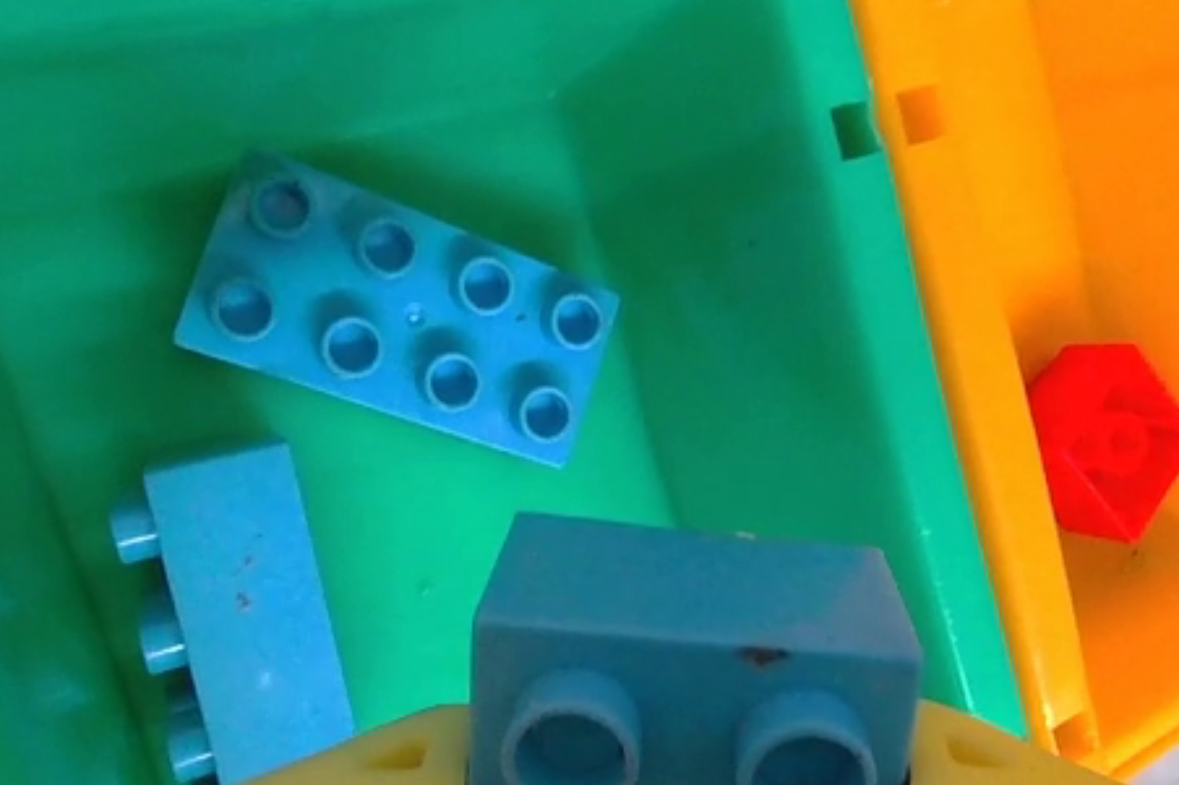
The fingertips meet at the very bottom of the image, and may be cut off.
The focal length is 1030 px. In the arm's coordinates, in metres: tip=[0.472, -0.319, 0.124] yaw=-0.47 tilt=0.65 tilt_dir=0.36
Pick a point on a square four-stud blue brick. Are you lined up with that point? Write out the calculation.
Square four-stud blue brick: pixel (692, 760)
Spot straight below the gripper: (677, 763)
Error right in the picture ≈ -0.009 m
Error up in the picture ≈ 0.008 m
Picture right, in the arm's axes = (cos(yaw), sin(yaw)) = (cos(-0.47), sin(-0.47)) = (0.892, -0.453)
Picture up, in the arm's axes = (-sin(yaw), cos(yaw)) = (0.453, 0.892)
Move = error right × picture right + error up × picture up = -0.009 × (0.892, -0.453) + 0.008 × (0.453, 0.892) = (-0.004, 0.011) m
Goal = tip + move = (0.472, -0.319) + (-0.004, 0.011) = (0.468, -0.308) m
Distance to move = √((-0.004)² + 0.011²) = 0.012 m
Lined up (within 0.02 m)? 0.012 < 0.02, so yes
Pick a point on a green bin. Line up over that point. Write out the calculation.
Green bin: pixel (374, 43)
Spot straight below the gripper: (677, 763)
Error right in the picture ≈ -0.020 m
Error up in the picture ≈ 0.076 m
Picture right, in the arm's axes = (cos(yaw), sin(yaw)) = (cos(-0.47), sin(-0.47)) = (0.892, -0.453)
Picture up, in the arm's axes = (-sin(yaw), cos(yaw)) = (0.453, 0.892)
Move = error right × picture right + error up × picture up = -0.020 × (0.892, -0.453) + 0.076 × (0.453, 0.892) = (0.017, 0.077) m
Goal = tip + move = (0.472, -0.319) + (0.017, 0.077) = (0.489, -0.242) m
Distance to move = √(0.017² + 0.077²) = 0.079 m
Lined up before moving (within 0.02 m)? 0.079 ≥ 0.02, so no
